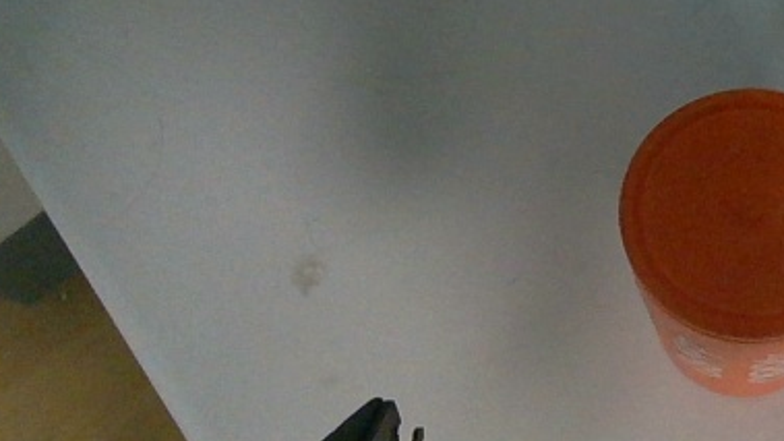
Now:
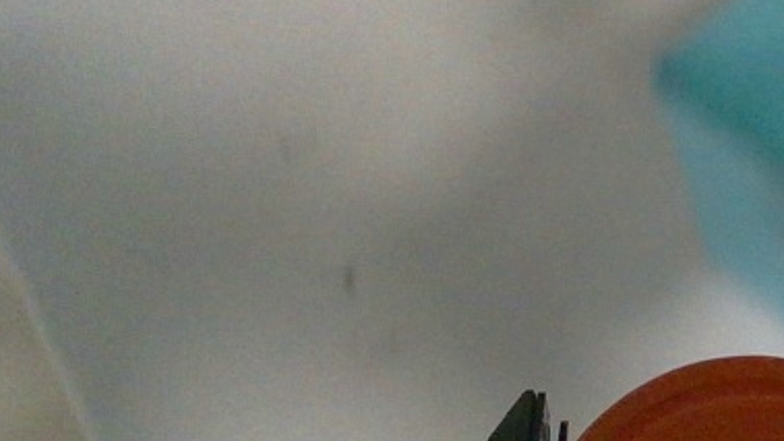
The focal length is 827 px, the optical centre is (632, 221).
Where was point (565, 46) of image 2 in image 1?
out of view
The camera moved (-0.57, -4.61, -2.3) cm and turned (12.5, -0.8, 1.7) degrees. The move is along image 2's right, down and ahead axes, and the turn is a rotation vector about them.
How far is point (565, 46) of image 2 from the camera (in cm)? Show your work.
Match in image 1: out of view, so can't triangulate
Estimated depth ≈ 38.6 cm
